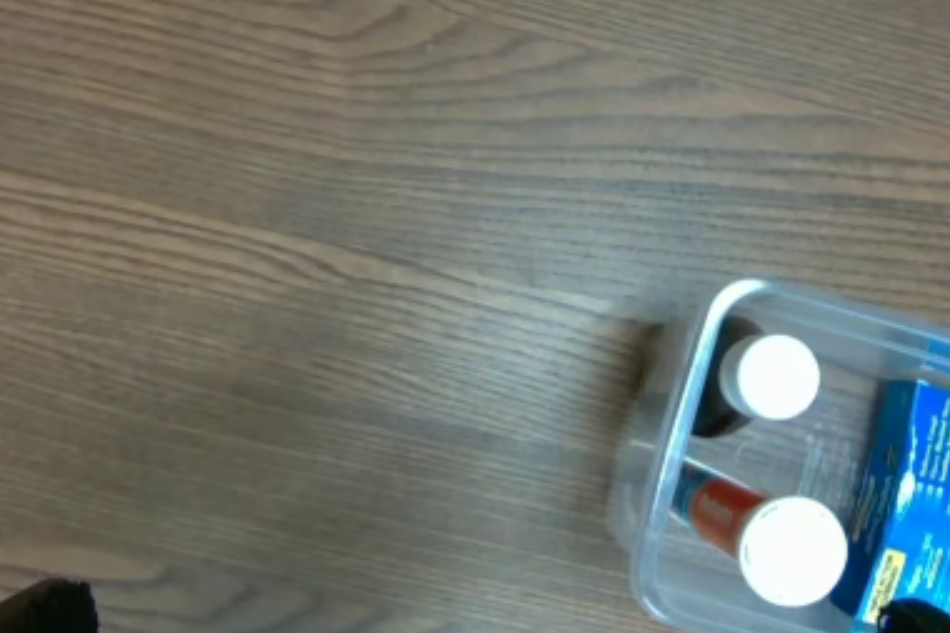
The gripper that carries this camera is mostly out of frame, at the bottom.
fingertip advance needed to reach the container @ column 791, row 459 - 0.262 m
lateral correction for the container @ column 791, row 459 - 0.153 m right
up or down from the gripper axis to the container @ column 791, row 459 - down
